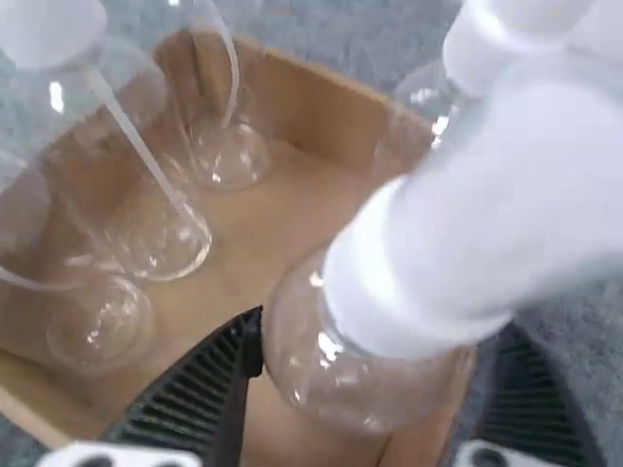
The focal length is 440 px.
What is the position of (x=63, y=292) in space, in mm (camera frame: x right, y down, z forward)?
(-129, 29, 221)

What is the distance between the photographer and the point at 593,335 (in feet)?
0.749

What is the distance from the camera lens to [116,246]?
237 millimetres

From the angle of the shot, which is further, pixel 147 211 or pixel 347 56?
pixel 347 56

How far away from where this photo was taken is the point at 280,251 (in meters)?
0.247

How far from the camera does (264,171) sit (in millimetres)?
268

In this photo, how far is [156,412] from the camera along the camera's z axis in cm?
8.5

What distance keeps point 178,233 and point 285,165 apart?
0.255 ft

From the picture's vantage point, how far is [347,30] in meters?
0.364

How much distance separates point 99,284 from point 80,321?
0.066 ft

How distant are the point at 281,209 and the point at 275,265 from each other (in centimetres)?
3.6

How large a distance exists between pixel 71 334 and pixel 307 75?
0.585 ft

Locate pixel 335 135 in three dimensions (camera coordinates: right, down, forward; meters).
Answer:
(0.009, -0.060, 0.264)

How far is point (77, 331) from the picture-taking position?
8.37 inches

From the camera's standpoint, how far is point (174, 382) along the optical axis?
0.303ft

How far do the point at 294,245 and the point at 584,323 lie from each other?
0.159 meters

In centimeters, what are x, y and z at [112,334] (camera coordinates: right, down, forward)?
(-10.1, 4.8, 21.4)

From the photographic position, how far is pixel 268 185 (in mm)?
267

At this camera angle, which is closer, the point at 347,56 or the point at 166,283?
the point at 166,283

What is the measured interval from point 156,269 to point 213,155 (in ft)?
0.253
